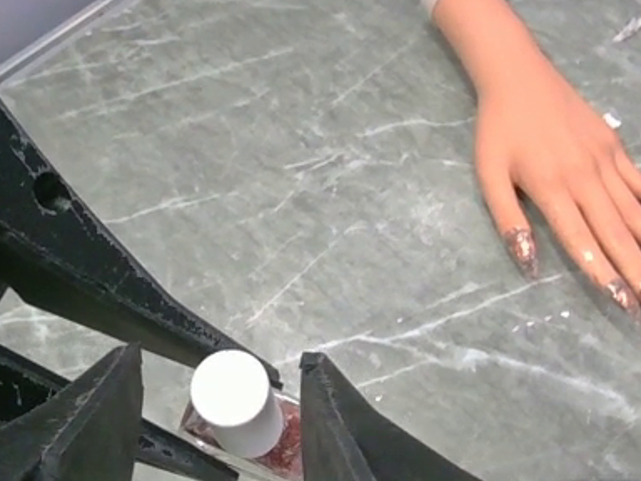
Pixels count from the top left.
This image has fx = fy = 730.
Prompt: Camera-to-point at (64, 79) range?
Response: approximately 565 mm

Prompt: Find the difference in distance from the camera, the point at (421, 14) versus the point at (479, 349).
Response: approximately 111 mm

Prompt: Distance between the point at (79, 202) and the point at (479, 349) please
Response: approximately 331 mm

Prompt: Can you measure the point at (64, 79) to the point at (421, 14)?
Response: approximately 280 mm

